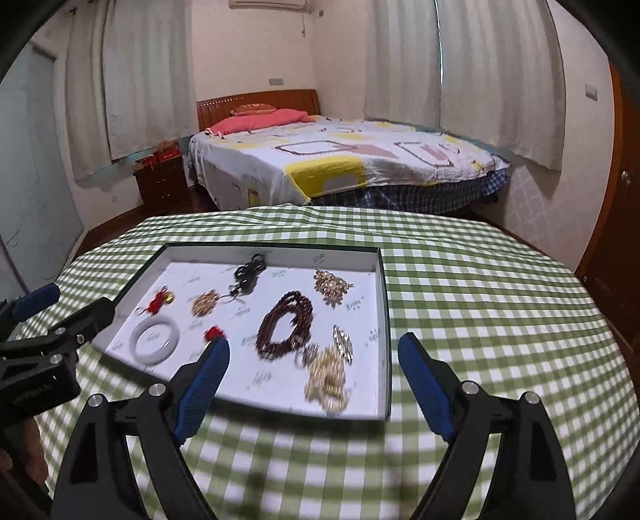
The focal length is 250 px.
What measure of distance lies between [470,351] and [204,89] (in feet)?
9.10

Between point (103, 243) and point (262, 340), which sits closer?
point (262, 340)

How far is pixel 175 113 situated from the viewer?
5.517 ft

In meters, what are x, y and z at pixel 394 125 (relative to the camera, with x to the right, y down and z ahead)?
(0.635, -1.151, 1.560)

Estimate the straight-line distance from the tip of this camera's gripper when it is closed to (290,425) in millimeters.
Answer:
100

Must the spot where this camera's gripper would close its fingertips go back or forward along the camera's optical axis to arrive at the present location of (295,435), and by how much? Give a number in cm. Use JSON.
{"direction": "forward", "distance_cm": 3.7}

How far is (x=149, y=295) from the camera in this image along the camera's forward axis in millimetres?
305

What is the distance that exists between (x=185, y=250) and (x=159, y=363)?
0.642ft

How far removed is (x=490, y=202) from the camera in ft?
4.17

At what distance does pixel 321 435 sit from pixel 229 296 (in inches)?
7.86

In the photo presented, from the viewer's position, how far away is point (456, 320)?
0.25 metres

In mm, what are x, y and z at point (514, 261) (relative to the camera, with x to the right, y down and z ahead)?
(361, -22, 327)

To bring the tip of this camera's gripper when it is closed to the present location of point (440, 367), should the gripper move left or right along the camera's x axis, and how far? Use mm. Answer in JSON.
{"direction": "right", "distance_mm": 50}

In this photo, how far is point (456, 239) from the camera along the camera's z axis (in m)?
0.42

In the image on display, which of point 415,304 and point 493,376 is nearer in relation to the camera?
point 493,376

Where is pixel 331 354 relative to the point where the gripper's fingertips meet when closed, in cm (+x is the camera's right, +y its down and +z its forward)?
(1.6, 3.6, 8.3)

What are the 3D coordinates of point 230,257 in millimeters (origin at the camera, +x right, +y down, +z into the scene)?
(-119, -25, 345)

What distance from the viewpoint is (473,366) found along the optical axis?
197mm

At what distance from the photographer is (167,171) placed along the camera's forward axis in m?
1.73

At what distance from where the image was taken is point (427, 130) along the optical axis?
141.9cm

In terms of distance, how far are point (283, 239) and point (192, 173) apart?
7.364 ft

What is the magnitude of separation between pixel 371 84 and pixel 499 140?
4.012ft

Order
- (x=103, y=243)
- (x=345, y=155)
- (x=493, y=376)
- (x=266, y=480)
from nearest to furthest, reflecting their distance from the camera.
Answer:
(x=266, y=480), (x=493, y=376), (x=345, y=155), (x=103, y=243)

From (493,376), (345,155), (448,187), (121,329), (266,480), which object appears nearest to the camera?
(266,480)

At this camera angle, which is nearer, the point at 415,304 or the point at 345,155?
the point at 415,304

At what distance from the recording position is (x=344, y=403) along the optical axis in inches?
7.19

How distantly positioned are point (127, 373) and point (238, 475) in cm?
17.3
